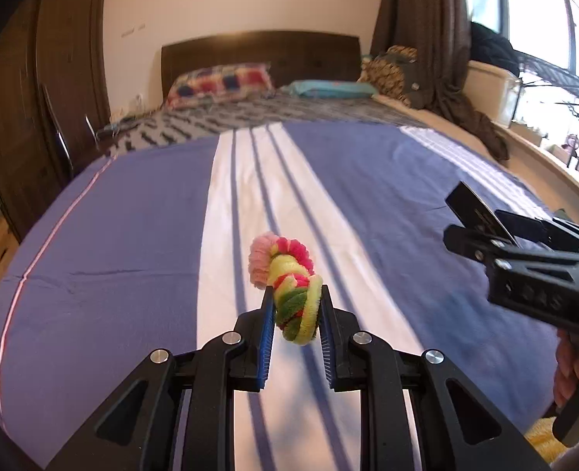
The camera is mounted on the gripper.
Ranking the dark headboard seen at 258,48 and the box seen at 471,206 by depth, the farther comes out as the dark headboard.
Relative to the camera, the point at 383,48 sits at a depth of 133.6 cm.
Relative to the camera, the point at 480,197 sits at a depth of 41.1 cm.
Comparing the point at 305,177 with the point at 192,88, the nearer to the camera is the point at 305,177.
